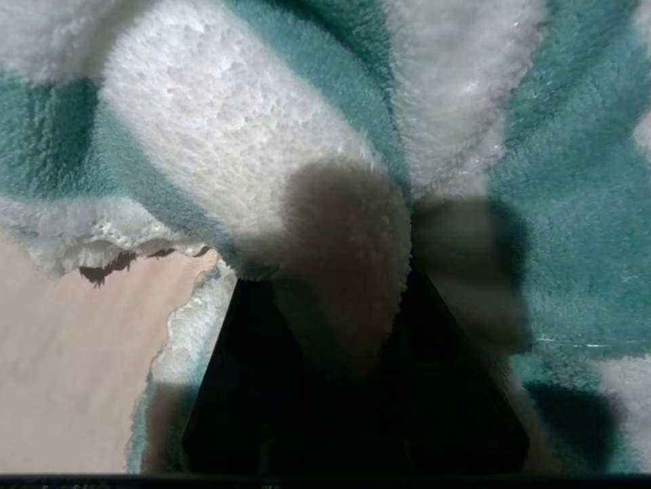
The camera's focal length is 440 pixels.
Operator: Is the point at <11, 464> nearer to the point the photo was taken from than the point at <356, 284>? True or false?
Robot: false
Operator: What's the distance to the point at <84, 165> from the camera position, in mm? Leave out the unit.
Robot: 92
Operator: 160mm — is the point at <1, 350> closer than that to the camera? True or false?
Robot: true
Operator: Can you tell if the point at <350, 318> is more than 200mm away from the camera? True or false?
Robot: false
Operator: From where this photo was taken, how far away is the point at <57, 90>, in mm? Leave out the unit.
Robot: 80
